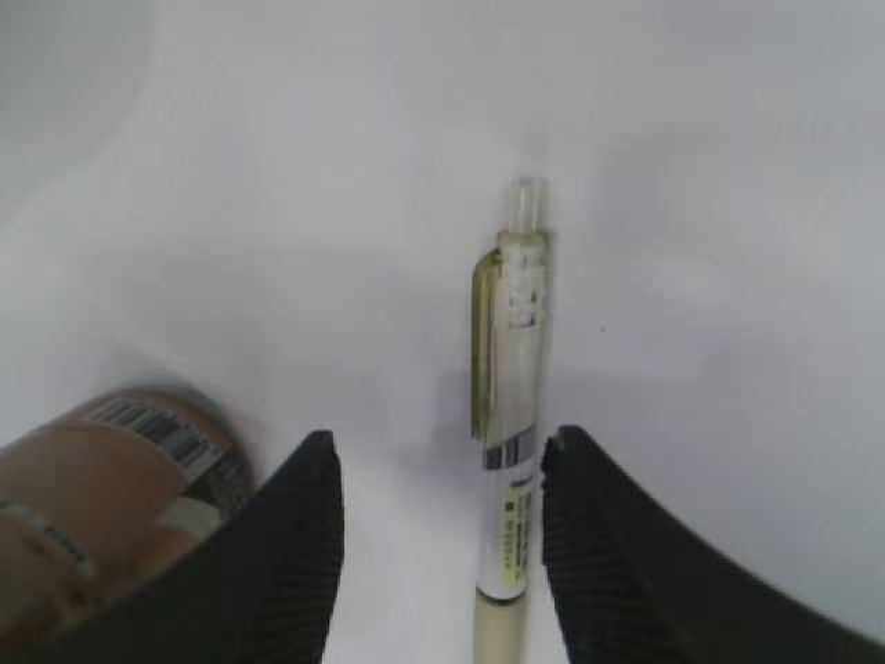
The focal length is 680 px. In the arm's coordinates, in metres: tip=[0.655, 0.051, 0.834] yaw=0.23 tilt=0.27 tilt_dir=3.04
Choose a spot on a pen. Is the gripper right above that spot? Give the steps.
Pen: pixel (510, 401)
Going straight down, the gripper lands at: (470, 379)
Error right in the picture ≈ 0.010 m
Error up in the picture ≈ -0.003 m
Picture right, in the arm's axes = (cos(yaw), sin(yaw)) = (cos(0.23), sin(0.23)) = (0.974, 0.228)
Picture up, in the arm's axes = (-sin(yaw), cos(yaw)) = (-0.228, 0.974)
Move = error right × picture right + error up × picture up = 0.010 × (0.974, 0.228) + (-0.003) × (-0.228, 0.974) = (0.010, -0.001) m
Target = tip + move = (0.655, 0.051) + (0.010, -0.001) = (0.665, 0.050) m
Length of the move = √(0.010² + (-0.001)²) = 0.010 m
Lined up (within 0.02 m)? 0.010 < 0.02, so yes
